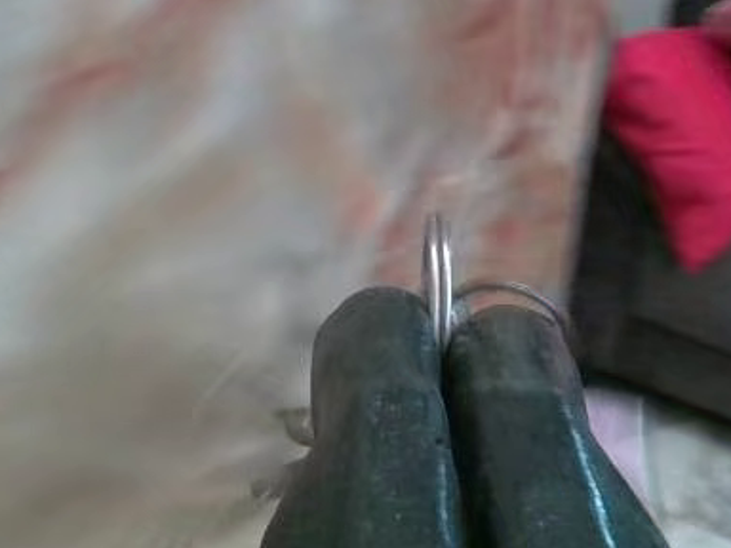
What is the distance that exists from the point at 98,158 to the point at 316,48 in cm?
10.0

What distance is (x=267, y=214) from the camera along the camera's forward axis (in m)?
0.275

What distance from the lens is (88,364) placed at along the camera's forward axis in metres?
0.221

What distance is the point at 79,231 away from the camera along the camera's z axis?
20.6cm

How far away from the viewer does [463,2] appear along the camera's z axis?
0.358 metres

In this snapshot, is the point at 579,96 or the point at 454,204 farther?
the point at 579,96

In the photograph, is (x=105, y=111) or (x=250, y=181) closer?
(x=105, y=111)

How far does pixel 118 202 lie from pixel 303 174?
0.285ft

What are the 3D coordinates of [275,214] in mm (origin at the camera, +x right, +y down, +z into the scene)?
(-32, -21, 279)

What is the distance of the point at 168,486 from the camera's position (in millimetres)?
267

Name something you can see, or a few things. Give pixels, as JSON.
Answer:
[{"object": "thin metal key ring", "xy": [436, 263]}]

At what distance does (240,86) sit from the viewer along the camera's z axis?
245 mm

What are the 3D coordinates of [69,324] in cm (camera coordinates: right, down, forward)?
(-8.0, 1.4, 21.1)

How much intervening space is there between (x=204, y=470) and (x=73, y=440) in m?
0.070

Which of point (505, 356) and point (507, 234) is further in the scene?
point (507, 234)

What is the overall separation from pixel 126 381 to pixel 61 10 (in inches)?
4.21

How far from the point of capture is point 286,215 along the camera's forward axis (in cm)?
28.5

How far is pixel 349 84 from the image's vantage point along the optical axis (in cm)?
29.7
